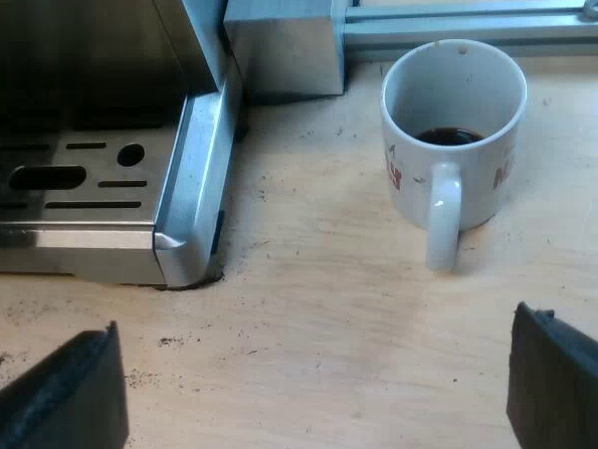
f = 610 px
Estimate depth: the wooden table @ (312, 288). About 41 centimetres
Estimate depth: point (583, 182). About 41 centimetres
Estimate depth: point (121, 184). About 41 centimetres
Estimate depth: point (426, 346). About 38 centimetres
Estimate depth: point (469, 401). About 36 centimetres
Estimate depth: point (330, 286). About 41 centimetres
